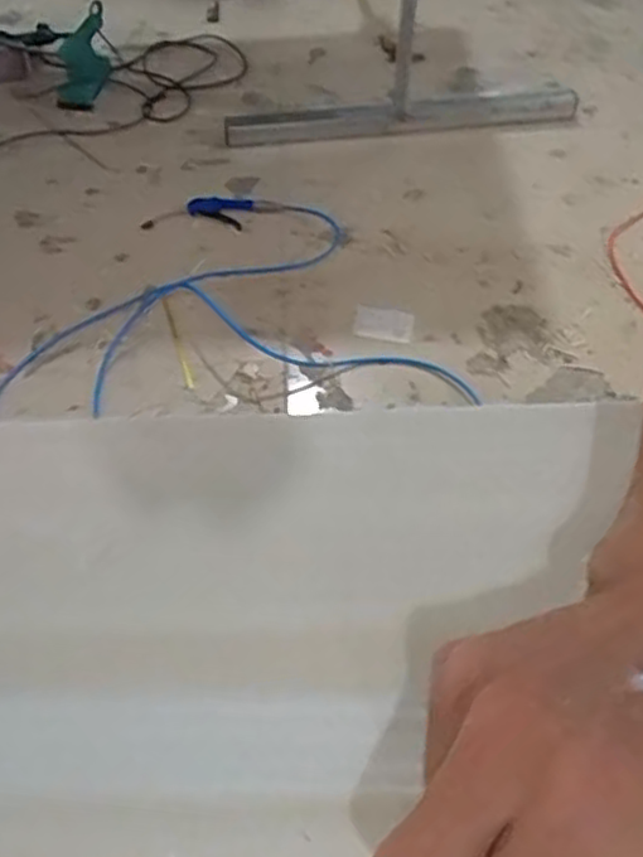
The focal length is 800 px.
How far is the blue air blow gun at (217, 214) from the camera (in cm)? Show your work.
Endpoints: (185, 207), (243, 225)
True size ≈ 12.8 cm
Size in pixels = √((243 − 185)² + (225 − 207)²) = 61 px
Depth = focal length × true size ÷ size in pixels = 800 × 12.8 ÷ 61 = 167.9 cm
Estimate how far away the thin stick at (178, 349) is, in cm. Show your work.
Endpoints: (166, 298), (191, 390)
True size ≈ 17.8 cm
Size in pixels = √((191 − 166)² + (390 − 298)²) = 95 px
Depth = focal length × true size ÷ size in pixels = 800 × 17.8 ÷ 95 = 149.9 cm
